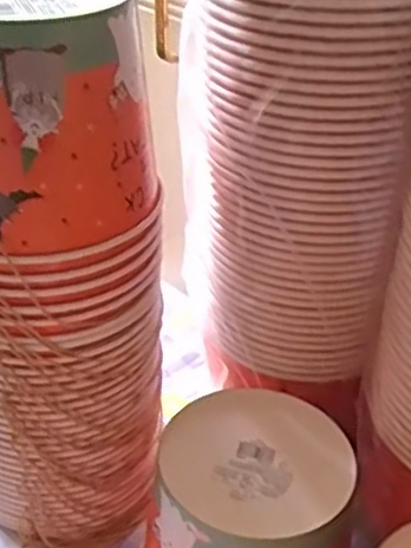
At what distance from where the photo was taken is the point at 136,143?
0.466 meters

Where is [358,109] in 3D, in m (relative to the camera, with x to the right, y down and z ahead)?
(0.090, -0.097, 0.447)

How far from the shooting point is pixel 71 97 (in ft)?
1.360

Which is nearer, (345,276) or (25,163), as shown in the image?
(25,163)

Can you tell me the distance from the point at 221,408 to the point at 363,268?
0.141m

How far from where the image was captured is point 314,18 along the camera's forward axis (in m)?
0.418

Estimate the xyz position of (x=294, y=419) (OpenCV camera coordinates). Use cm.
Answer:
(6.3, 10.4, 53.1)

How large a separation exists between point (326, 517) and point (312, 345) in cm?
13.6

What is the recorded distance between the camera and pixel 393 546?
0.444 m

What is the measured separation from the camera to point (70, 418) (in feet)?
1.727

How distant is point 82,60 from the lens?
41.1cm

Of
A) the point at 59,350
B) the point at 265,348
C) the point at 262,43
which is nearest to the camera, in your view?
the point at 262,43

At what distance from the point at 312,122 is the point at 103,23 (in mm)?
135

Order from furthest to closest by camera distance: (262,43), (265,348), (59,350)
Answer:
(265,348) → (59,350) → (262,43)

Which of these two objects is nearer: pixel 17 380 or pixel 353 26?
pixel 353 26

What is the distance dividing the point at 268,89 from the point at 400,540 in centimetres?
28.1

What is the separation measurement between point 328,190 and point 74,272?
0.168m

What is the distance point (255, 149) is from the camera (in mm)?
472

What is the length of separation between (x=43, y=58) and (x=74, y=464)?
29.6 cm

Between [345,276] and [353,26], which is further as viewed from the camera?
[345,276]

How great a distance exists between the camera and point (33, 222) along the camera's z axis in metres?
0.435

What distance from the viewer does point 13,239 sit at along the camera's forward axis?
0.437 meters

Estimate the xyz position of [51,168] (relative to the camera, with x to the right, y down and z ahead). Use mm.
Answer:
(-88, -60, 425)
